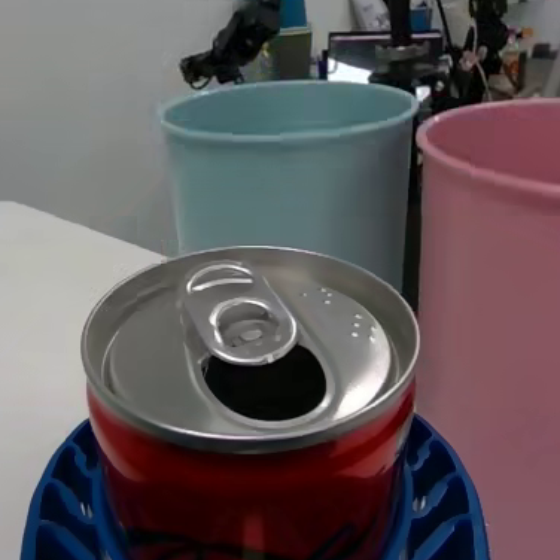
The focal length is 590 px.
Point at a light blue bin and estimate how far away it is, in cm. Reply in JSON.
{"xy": [341, 172], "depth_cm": 31.3}
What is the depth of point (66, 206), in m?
1.604
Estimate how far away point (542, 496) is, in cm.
26.7
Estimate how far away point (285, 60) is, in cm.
190.1
